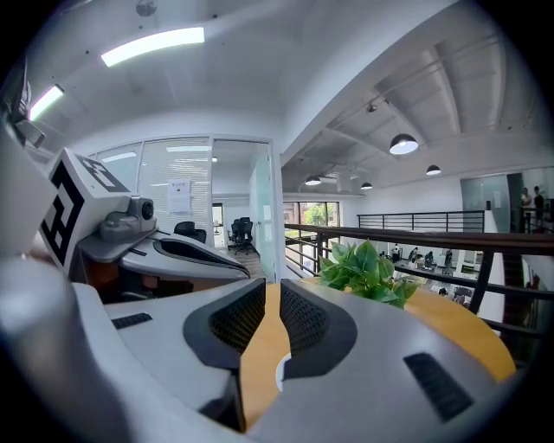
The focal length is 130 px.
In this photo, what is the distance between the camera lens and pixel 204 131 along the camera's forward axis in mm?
1623

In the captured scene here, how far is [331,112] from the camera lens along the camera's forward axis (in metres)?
1.052

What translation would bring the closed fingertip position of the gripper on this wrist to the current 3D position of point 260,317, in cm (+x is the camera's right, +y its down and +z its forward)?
(-0.5, 3.1, -1.0)

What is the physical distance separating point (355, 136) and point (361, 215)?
4187 millimetres

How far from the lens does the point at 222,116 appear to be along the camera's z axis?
168.9cm

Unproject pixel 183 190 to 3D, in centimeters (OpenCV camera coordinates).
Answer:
(-125.1, -39.2, 157.9)

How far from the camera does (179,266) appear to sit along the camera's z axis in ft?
0.257

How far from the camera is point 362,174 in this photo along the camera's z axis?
526.8 centimetres

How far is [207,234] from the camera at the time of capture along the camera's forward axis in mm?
1668

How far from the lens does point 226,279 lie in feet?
0.310

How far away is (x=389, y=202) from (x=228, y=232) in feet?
21.558

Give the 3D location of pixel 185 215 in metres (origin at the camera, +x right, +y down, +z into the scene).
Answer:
(-1.211, -0.045, 1.587)

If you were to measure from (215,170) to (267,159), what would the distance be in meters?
2.470

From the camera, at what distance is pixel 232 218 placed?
4.229 metres

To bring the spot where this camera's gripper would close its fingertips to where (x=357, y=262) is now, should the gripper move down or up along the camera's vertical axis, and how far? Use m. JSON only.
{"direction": "down", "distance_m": 0.060}

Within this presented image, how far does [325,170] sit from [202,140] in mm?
4590

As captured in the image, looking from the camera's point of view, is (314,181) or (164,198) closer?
(164,198)

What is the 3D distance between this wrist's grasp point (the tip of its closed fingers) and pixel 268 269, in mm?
2331

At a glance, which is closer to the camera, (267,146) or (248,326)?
(248,326)

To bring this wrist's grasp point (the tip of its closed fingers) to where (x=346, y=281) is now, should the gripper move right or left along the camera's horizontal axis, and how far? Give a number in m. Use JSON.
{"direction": "right", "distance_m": 0.186}

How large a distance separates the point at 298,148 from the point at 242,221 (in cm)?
282.4

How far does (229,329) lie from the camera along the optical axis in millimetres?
66

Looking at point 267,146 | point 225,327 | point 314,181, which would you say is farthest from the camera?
point 314,181

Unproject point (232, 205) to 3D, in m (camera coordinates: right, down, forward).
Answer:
(-1.403, -0.454, 4.218)

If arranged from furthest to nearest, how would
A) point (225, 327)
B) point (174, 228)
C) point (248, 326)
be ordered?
1. point (174, 228)
2. point (248, 326)
3. point (225, 327)

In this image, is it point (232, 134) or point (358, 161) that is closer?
point (232, 134)

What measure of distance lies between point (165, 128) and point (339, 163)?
5.446 m
